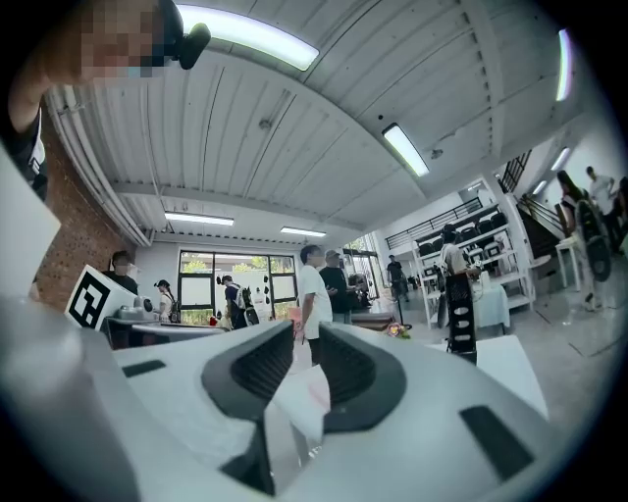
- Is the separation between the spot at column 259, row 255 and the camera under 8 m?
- yes
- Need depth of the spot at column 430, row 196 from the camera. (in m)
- 2.688 m
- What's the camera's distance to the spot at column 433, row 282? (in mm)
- 2794 mm
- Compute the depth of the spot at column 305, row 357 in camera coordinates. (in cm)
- 247.1 cm
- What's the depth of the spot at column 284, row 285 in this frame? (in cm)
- 470.7 cm
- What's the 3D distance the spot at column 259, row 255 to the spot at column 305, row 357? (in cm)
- 312.4 cm
